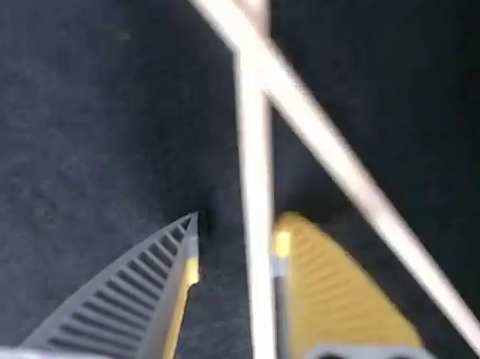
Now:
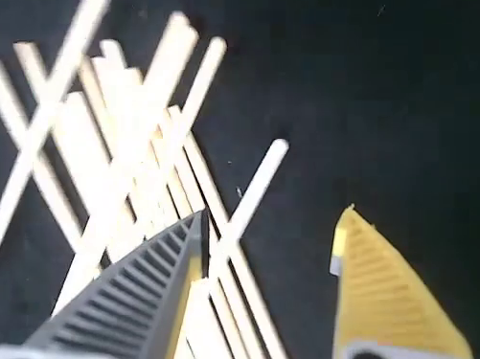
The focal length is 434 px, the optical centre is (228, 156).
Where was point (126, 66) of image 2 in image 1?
out of view
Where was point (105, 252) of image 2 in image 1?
out of view
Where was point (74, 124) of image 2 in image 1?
out of view
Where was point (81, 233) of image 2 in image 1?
out of view
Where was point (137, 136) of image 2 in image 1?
out of view
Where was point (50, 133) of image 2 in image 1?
out of view
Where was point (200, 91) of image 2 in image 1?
out of view
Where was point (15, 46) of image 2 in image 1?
out of view
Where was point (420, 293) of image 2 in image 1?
on the gripper
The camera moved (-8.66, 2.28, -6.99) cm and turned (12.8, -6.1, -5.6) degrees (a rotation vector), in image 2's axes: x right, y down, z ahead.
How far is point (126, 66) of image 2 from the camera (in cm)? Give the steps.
Same point in image 1: out of view, so can't triangulate
Estimated depth ≈ 17.8 cm
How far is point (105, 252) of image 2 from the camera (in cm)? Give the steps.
Same point in image 1: out of view, so can't triangulate
Estimated depth ≈ 19.7 cm
